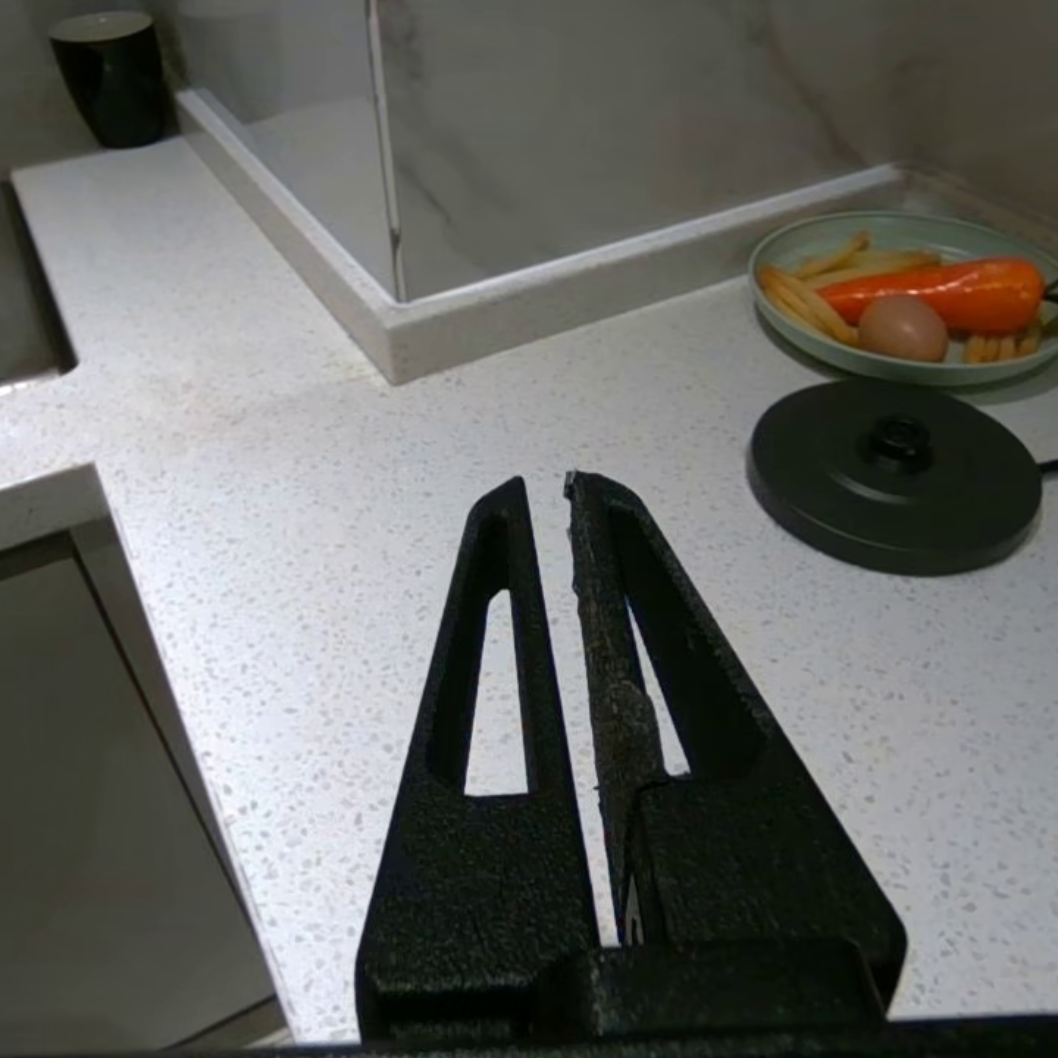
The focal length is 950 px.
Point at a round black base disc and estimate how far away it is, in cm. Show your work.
Position in the image: (891, 472)
Opposite edges: (749, 456), (1039, 500)
Size in the image = sqrt((1039 - 749)**2 + (500 - 456)**2) = 293 px
Actual size ~ 13.4 cm
Distance = focal length * actual size / size in the image = 950 * 13.4 / 293 = 43.4 cm
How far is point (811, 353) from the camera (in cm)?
54.9
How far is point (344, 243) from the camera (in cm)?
59.0
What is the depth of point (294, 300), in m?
0.633
